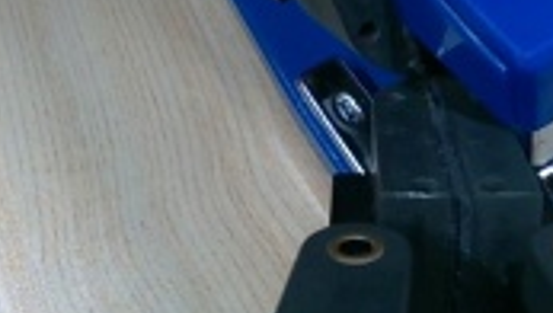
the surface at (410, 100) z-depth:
8.2 centimetres.
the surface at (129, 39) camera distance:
16.1 centimetres.
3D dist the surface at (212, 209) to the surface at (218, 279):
1.4 centimetres.
